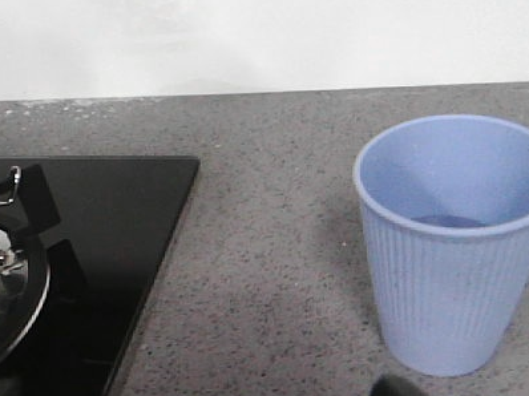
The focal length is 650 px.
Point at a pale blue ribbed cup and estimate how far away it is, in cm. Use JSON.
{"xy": [461, 192], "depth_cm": 31.7}
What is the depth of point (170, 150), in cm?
51.9
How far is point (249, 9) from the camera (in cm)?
51.3
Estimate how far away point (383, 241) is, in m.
0.276
